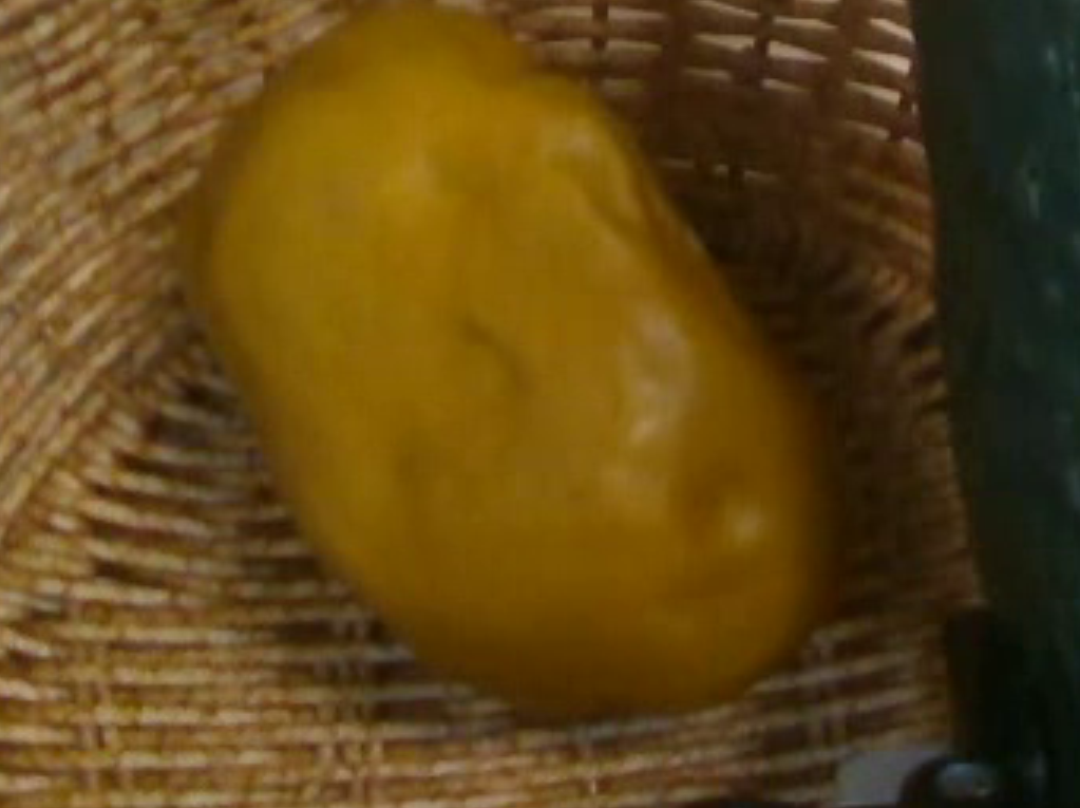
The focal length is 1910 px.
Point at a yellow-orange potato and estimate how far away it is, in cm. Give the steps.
Location: (505, 400)
Opposite edges: (288, 67), (715, 703)
Apparent size = sqrt((715 - 288)**2 + (703 - 67)**2) = 766 px
True size ~ 8.7 cm
Depth = focal length * true size / apparent size = 1910 * 8.7 / 766 = 21.7 cm
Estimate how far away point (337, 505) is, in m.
0.21
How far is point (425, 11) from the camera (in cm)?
22.5
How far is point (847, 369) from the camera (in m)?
0.26
